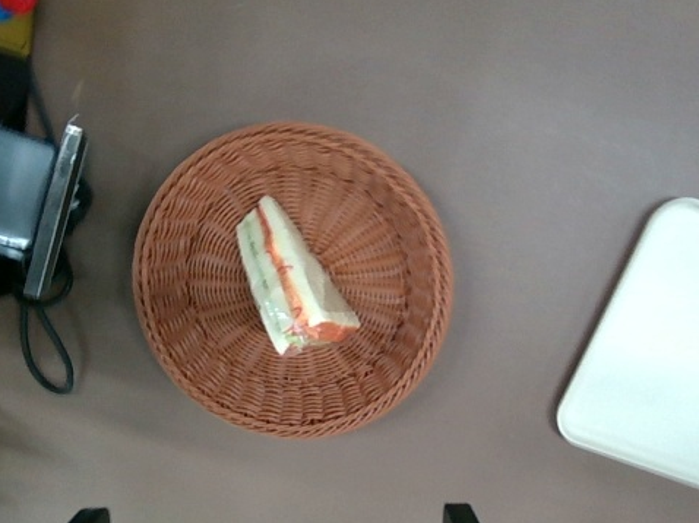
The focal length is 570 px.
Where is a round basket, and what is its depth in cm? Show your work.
Pixel: (195, 351)
Opposite edges: (133, 256), (451, 304)
Apparent size = sqrt((451 - 133)**2 + (304 - 256)**2) = 322 px
Actual size ~ 29.1 cm
Depth = focal length * actual size / apparent size = 570 * 29.1 / 322 = 51.5 cm
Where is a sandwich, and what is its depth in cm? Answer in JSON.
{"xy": [291, 275], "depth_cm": 46.8}
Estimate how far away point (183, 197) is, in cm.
51.1
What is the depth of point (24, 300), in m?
0.571
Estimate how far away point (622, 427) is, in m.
0.592
